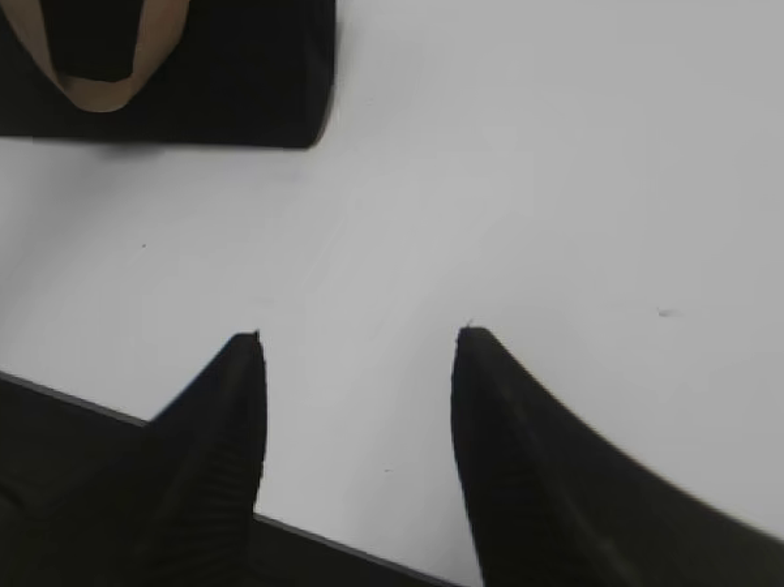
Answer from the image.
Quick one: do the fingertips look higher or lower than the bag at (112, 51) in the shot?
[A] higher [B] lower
[B]
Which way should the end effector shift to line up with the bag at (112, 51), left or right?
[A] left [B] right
[A]
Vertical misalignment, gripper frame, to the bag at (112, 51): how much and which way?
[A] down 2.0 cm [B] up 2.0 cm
[B]
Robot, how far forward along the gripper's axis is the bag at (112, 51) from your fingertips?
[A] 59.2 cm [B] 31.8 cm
[B]
